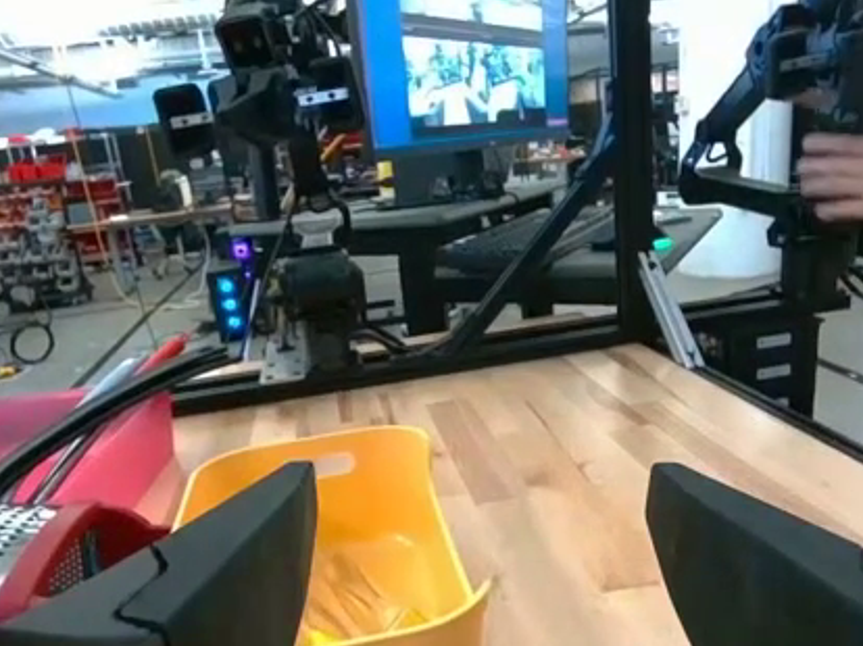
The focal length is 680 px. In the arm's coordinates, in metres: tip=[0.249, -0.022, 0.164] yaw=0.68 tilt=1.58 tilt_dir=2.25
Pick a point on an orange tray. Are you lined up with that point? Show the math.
Orange tray: pixel (374, 511)
Going straight down, the gripper lands: below the picture
Error right in the picture ≈ -0.060 m
Error up in the picture ≈ 0.289 m
Picture right, in the arm's axes = (cos(yaw), sin(yaw)) = (cos(0.68), sin(0.68)) = (0.778, 0.629)
Picture up, in the arm's axes = (-sin(yaw), cos(yaw)) = (-0.629, 0.778)
Move = error right * picture right + error up * picture up = -0.060 * (0.778, 0.629) + 0.289 * (-0.629, 0.778) = (-0.228, 0.187) m
Target = tip + move = (0.249, -0.022) + (-0.228, 0.187) = (0.021, 0.165) m
Distance to move = sqrt((-0.228)^2 + 0.187^2) = 0.295 m
Lined up (within 0.02 m)? 0.295 >= 0.02, so no
